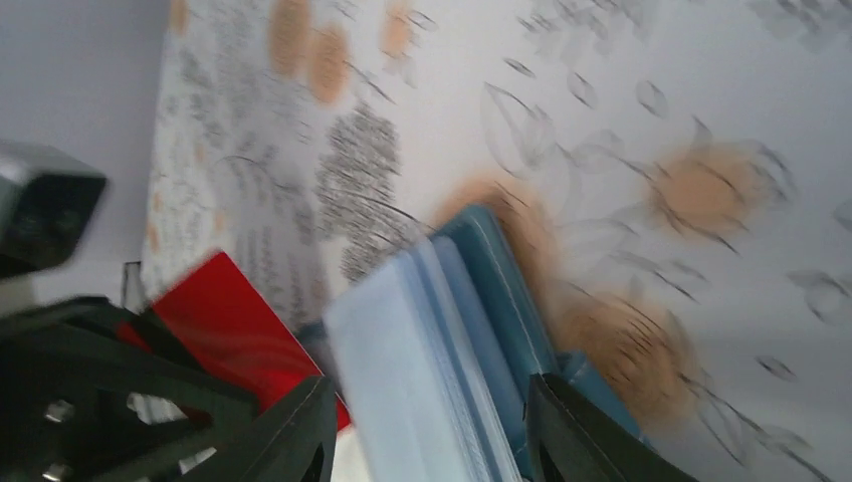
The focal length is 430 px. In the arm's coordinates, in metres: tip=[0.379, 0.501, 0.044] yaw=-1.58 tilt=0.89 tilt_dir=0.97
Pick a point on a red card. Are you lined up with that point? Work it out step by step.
Red card: at (214, 311)
Going straight down, the gripper lands at: (482, 382)
Gap right in the picture ~ -0.108 m
Gap up in the picture ~ 0.010 m
Picture right, in the arm's axes = (cos(yaw), sin(yaw)) = (cos(-1.58), sin(-1.58)) = (-0.009, -1.000)
Picture up, in the arm's axes = (-sin(yaw), cos(yaw)) = (1.000, -0.009)
Move = gap right * picture right + gap up * picture up = -0.108 * (-0.009, -1.000) + 0.010 * (1.000, -0.009) = (0.011, 0.108) m
New position = tip + move = (0.379, 0.501) + (0.011, 0.108) = (0.390, 0.609) m
Distance to move = sqrt(0.011**2 + 0.108**2) = 0.109 m
Lined up (within 0.02 m)? 0.109 >= 0.02, so no
